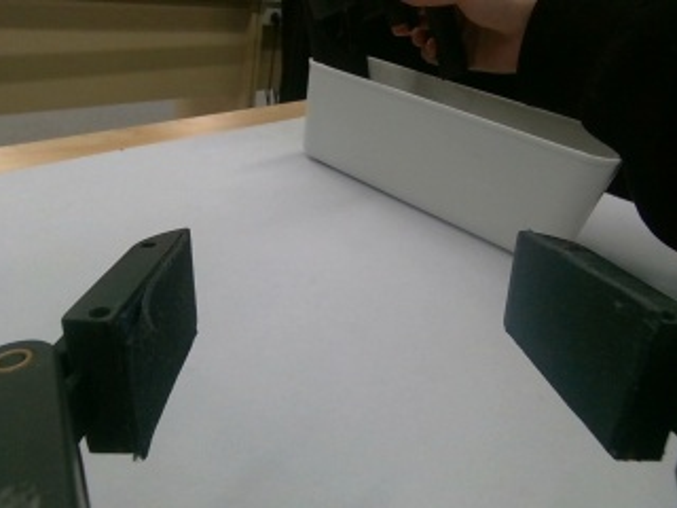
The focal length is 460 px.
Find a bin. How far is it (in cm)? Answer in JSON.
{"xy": [449, 159], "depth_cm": 37.3}
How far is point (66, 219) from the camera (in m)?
0.324
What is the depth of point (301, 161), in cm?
46.7
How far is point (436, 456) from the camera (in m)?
0.209
